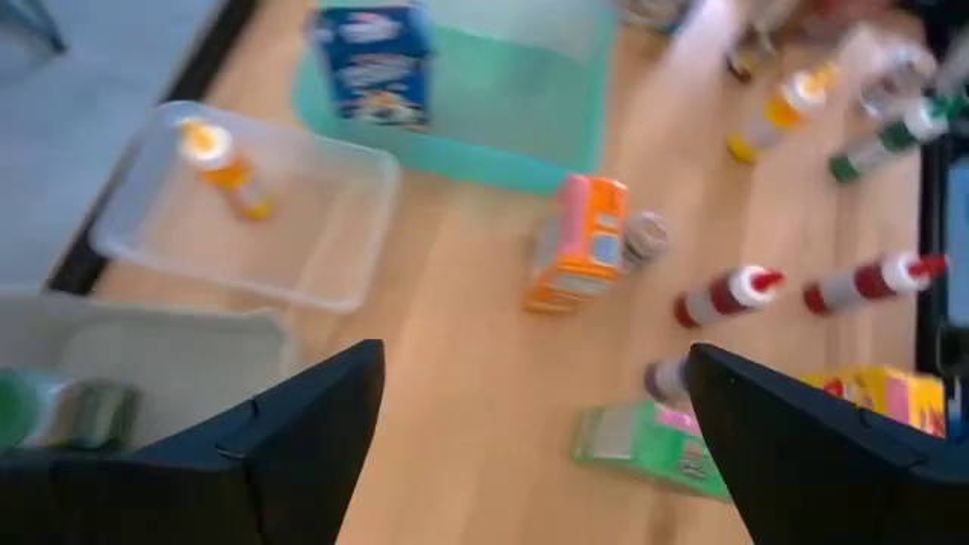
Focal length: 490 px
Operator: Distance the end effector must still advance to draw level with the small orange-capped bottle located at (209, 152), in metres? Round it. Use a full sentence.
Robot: The forward offset of the small orange-capped bottle located at (209, 152) from the gripper's fingertips along the tool axis is 0.24 metres.
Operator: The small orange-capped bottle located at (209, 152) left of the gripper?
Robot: Yep.
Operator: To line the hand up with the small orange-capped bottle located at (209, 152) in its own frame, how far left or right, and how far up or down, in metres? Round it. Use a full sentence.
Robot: The sideways and vertical offset from the gripper's axis to the small orange-capped bottle located at (209, 152) is 0.20 metres left and 0.02 metres up.
